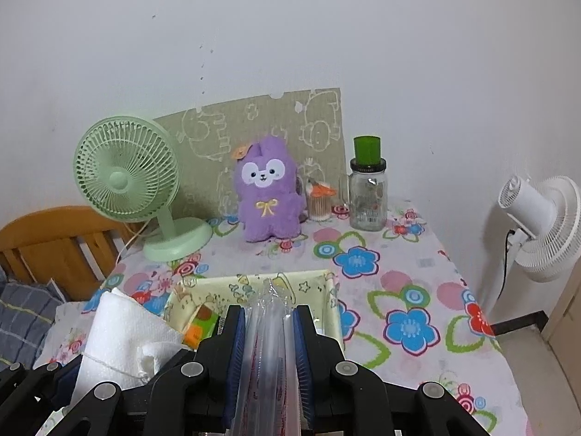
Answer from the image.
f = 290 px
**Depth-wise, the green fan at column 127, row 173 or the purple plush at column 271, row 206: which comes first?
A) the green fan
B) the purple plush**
A

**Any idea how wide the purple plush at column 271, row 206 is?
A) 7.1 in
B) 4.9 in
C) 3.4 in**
B

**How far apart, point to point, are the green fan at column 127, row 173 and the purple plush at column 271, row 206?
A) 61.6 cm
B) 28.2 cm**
B

